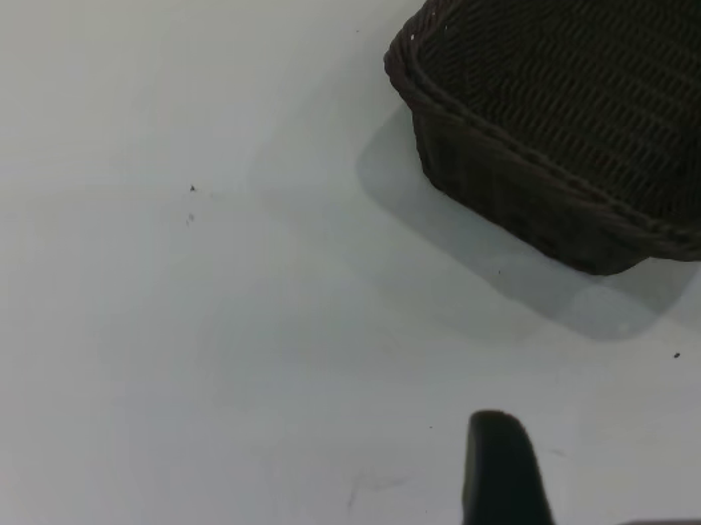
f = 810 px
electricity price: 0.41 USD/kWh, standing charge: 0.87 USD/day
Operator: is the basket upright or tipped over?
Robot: upright
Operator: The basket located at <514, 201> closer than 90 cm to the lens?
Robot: Yes.
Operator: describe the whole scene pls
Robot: A dark woven basket sits at the upper right on a pale, smooth surface, casting a soft shadow. A blurry dark gripper finger pokes in from the bottom edge, and a few small dark specks and faint scuffs mark the surface. The rest of the surface is bare.
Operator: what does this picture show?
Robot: A close view of a pale surface with part of a dark woven basket on it and a blurry gripper finger at the bottom edge.
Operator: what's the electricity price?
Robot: 0.41 USD/kWh
